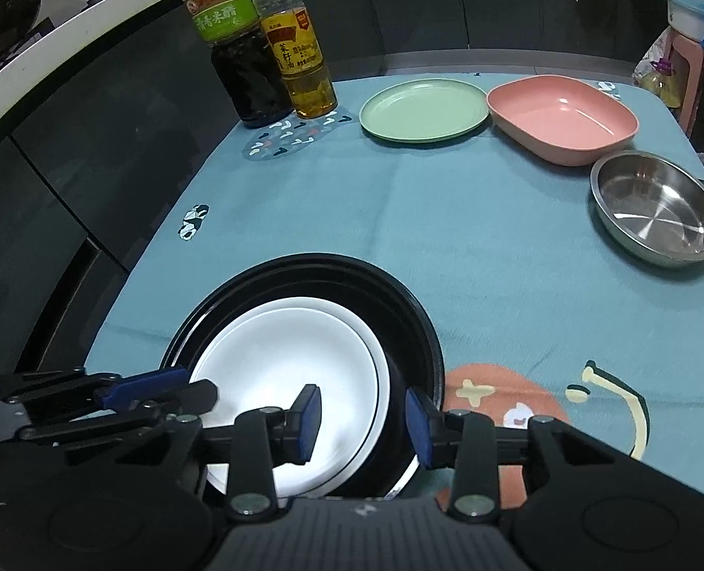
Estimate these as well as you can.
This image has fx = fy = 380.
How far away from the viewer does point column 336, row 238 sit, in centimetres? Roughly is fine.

31

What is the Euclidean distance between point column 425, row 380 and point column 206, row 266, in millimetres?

252

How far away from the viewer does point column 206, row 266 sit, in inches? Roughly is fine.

13

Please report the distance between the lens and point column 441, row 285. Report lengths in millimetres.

261

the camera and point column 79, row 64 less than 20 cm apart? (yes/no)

No.

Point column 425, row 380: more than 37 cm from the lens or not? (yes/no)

No.

